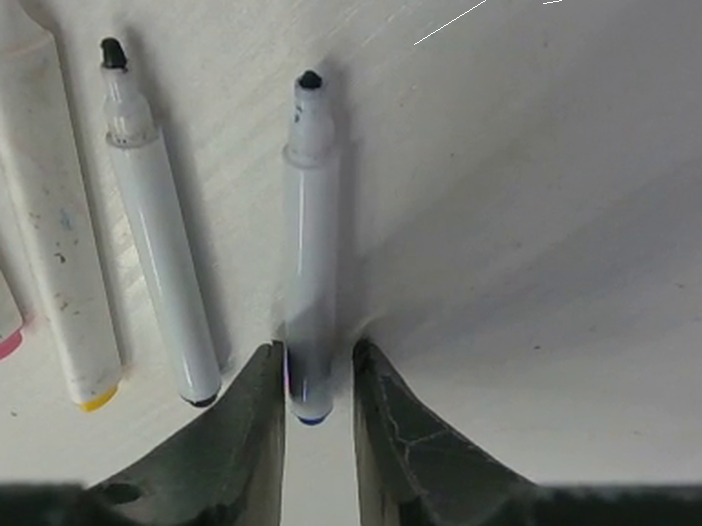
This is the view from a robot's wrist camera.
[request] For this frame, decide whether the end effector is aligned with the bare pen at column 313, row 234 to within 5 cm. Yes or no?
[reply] yes
